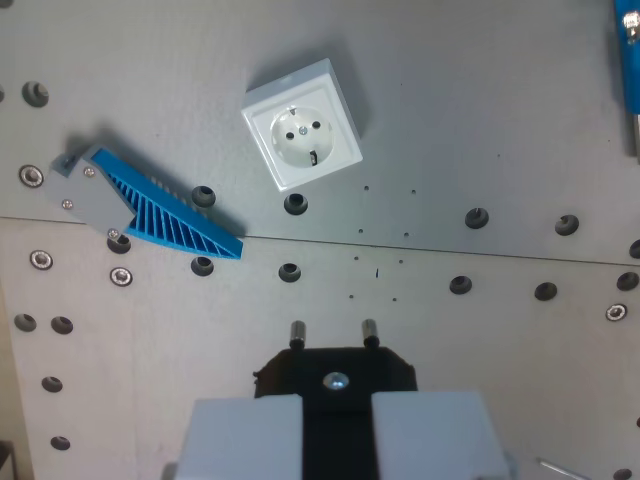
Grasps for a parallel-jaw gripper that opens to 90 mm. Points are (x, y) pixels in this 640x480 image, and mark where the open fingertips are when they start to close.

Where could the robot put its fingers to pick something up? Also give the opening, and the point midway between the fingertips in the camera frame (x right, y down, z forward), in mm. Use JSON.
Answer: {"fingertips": [[128, 239], [172, 176]], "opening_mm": 62, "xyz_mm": [-124, -32, 441]}

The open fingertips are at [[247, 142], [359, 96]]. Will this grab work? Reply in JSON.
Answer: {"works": true}

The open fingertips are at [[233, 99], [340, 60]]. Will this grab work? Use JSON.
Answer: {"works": true}

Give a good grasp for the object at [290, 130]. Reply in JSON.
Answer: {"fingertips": [[247, 145], [361, 99]]}

